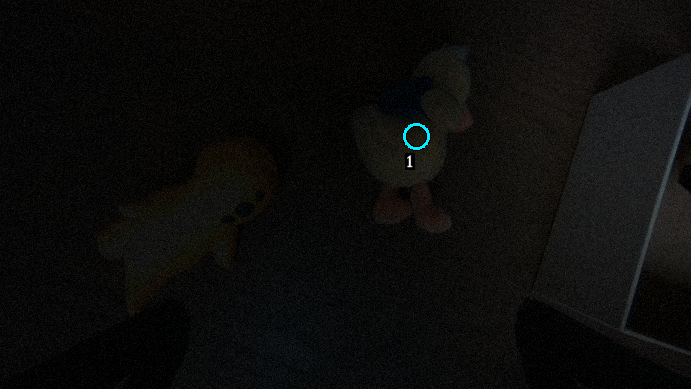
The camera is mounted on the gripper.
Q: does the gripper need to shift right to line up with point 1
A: Yes.
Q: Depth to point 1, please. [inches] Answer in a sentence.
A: The picture puts point 1 at a depth of 9.8in.
